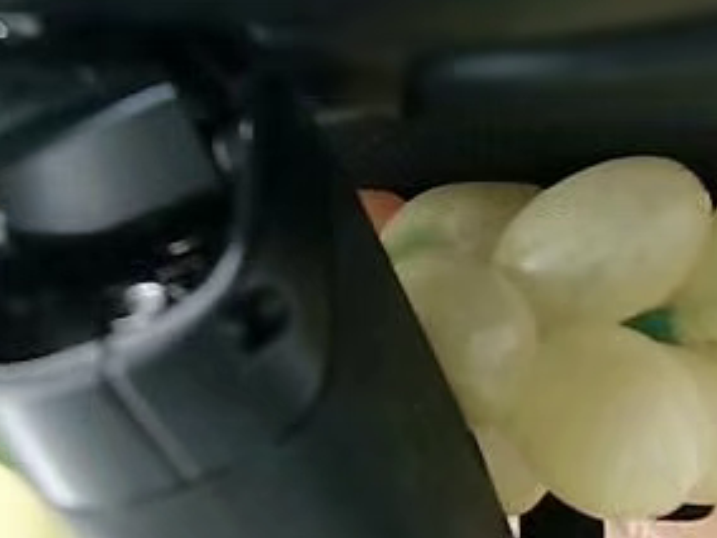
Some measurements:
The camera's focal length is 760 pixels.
- pixel (624, 516) behind pixel (639, 66) (depth): 21 millimeters
- pixel (432, 503) distance to camera: 61 millimeters
- pixel (705, 117) observed depth: 71 millimeters
- pixel (473, 491) distance from lens: 66 millimeters
- viewer distance to pixel (597, 74): 59 millimeters
- Euclidean distance pixel (639, 66) to pixel (432, 503): 38 millimeters
